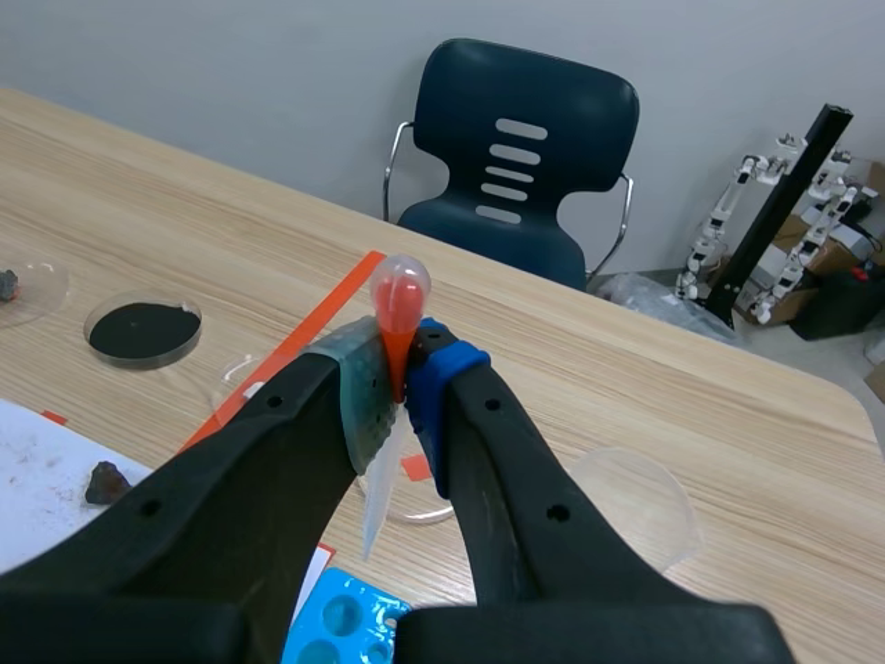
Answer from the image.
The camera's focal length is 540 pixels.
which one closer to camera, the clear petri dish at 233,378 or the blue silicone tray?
The blue silicone tray.
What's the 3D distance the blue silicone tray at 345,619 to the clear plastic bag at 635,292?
1.696 meters.
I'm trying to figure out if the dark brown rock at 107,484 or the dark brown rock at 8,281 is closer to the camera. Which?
The dark brown rock at 107,484.
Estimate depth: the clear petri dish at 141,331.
0.450 meters.
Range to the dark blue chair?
1.130 meters.
